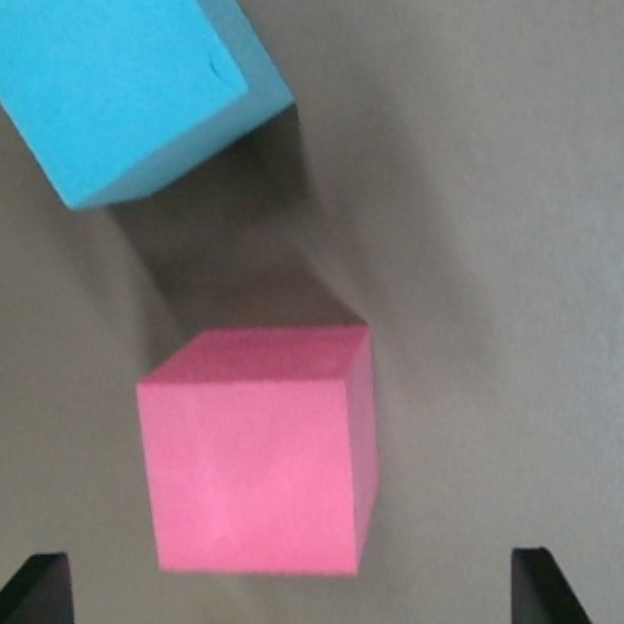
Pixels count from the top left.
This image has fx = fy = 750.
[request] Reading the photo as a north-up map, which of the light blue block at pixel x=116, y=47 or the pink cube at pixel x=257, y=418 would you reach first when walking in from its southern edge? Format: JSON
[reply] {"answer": "the pink cube"}
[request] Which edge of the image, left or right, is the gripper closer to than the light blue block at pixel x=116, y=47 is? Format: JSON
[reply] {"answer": "right"}
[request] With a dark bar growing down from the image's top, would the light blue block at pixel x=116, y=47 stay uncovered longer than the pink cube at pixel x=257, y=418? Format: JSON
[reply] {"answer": "no"}
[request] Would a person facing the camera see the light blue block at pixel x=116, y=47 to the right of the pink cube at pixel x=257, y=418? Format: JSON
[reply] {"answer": "yes"}
